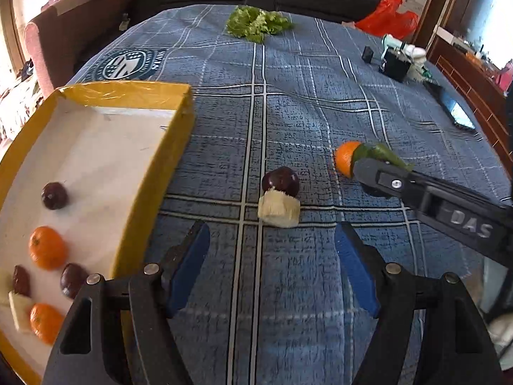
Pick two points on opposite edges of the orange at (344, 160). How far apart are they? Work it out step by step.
True span ~ 2.9 cm
Opposite edges: (341, 173), (350, 141)
Apparent span = sqrt((350 - 341)**2 + (173 - 141)**2) = 33 px
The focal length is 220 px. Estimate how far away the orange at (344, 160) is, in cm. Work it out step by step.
Distance = focal length * true span / apparent span = 220 * 2.9 / 33 = 19.3 cm
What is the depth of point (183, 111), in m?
0.17
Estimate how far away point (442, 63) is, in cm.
91.0
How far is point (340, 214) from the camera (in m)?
0.17
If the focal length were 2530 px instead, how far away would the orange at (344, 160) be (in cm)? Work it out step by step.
Distance = focal length * true span / apparent span = 2530 * 2.9 / 33 = 222.3 cm
